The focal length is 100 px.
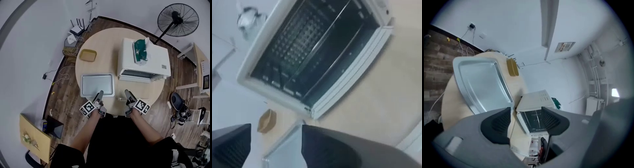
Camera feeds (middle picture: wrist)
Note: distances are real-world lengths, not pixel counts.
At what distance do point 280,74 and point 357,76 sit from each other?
242 millimetres

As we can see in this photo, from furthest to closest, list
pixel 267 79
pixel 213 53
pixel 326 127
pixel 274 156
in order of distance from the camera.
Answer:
1. pixel 213 53
2. pixel 274 156
3. pixel 326 127
4. pixel 267 79

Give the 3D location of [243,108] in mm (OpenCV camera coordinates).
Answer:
(-955, 354, 1041)

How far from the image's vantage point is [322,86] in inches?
12.82

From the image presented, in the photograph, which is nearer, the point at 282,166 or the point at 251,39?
the point at 251,39

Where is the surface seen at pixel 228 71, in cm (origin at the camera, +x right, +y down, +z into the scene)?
(-126.0, -17.3, 101.9)

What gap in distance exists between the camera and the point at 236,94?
41.06 inches

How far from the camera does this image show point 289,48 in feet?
1.385

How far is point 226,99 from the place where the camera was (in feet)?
2.918

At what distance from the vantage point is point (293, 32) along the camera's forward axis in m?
0.393

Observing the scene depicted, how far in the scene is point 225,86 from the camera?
3.129ft

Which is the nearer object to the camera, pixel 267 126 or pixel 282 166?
pixel 282 166

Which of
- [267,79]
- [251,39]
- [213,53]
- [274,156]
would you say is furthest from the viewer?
[213,53]

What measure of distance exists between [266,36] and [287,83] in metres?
0.184

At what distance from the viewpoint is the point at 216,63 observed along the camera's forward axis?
84.0 centimetres

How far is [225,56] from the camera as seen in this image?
1023 millimetres

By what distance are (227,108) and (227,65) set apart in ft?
2.291

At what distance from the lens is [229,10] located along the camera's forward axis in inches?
34.78

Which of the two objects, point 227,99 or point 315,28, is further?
point 227,99

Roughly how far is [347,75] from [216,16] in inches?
82.29

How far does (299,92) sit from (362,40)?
25.3 cm

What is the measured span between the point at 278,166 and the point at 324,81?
1.219ft

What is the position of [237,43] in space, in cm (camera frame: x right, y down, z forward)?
(-135.5, -75.1, 125.9)
